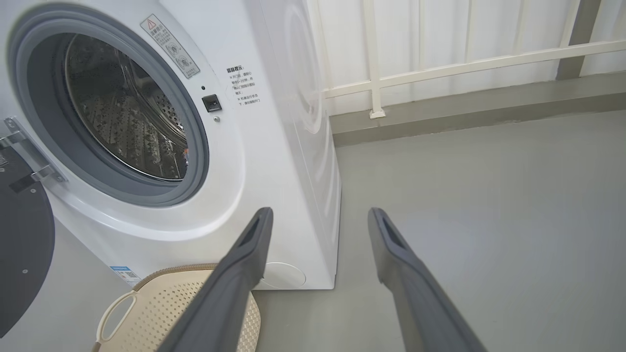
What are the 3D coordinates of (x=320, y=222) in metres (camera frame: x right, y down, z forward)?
(0.011, 0.086, 0.451)

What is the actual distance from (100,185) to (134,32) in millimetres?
312

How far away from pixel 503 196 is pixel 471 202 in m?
0.090

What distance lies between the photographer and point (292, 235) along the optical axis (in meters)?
0.434

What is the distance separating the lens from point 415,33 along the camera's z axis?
928 mm

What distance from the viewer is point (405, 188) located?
807 millimetres

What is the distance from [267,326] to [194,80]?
48.7 centimetres

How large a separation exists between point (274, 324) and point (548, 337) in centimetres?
49.3

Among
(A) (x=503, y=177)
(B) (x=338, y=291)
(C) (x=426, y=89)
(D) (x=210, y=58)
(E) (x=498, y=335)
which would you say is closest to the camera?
(D) (x=210, y=58)

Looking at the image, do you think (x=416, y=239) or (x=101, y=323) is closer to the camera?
(x=101, y=323)

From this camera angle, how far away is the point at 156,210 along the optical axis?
18.63 inches

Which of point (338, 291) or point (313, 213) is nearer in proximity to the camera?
point (313, 213)

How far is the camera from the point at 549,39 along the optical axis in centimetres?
89.8

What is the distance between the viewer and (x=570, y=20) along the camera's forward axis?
0.844 metres

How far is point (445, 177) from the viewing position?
2.648 ft

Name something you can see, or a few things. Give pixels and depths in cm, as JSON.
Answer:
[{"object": "white railing", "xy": [439, 72], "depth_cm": 98.7}]

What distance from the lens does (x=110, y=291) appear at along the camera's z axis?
71.3 centimetres

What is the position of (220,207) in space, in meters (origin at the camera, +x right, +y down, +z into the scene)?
(-0.170, 0.057, 0.438)
